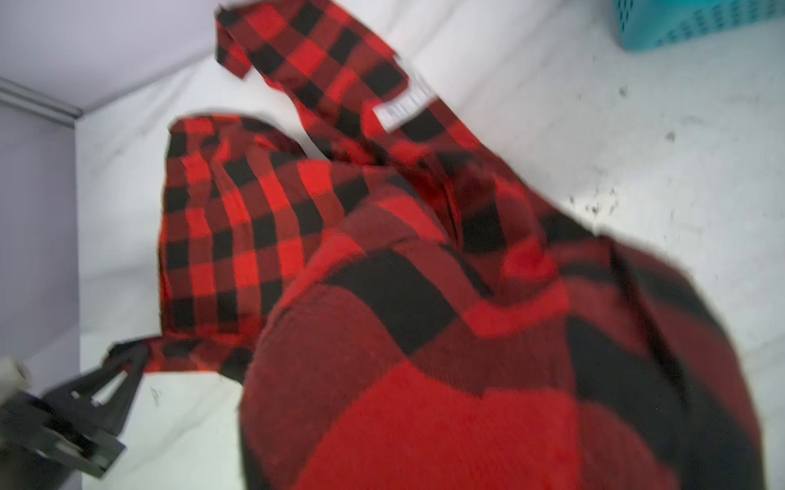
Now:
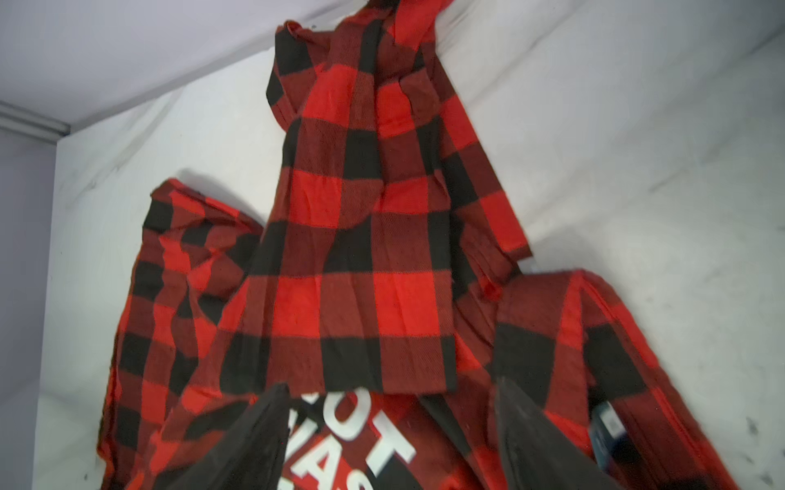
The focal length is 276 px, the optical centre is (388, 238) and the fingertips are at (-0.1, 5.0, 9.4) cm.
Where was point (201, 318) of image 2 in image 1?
[230, 189]
